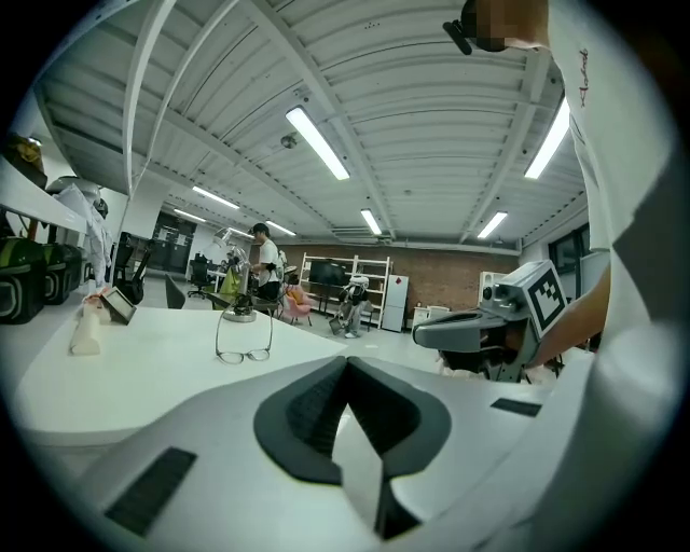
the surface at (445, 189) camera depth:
2.42 m
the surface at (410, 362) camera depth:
2.18 m
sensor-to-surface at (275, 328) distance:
0.63 m
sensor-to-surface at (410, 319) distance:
4.24 m
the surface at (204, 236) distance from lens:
4.16 m
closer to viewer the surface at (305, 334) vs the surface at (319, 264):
the surface at (305, 334)
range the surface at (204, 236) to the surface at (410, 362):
6.28 m
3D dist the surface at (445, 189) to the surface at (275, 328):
3.26 m
